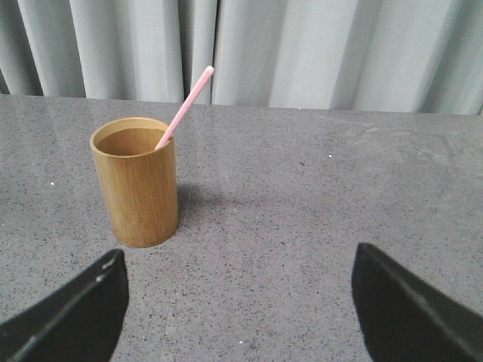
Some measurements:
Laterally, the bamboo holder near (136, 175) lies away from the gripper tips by 10 centimeters left.
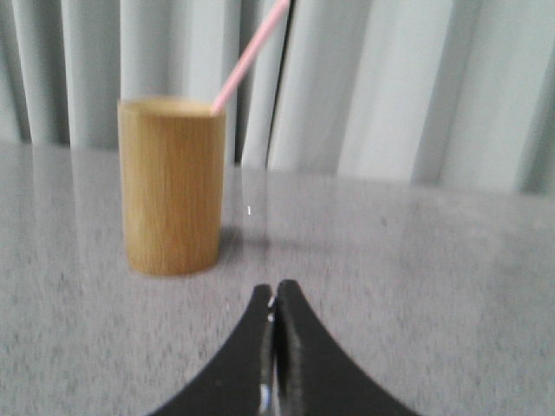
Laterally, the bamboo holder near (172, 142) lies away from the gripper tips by 8 centimeters left.
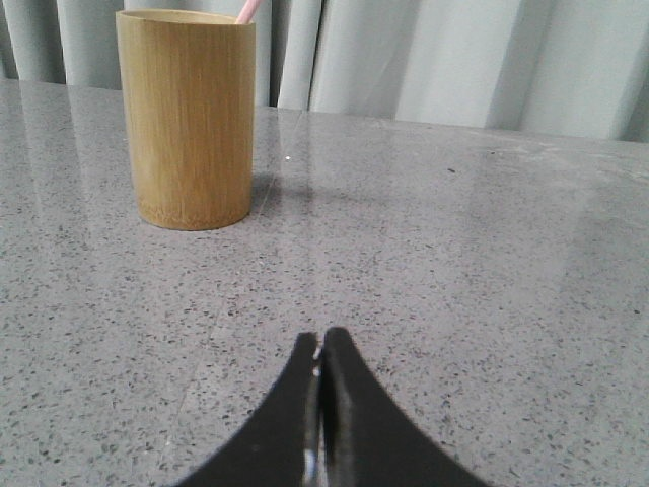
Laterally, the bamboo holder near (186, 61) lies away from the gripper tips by 8 centimeters left.
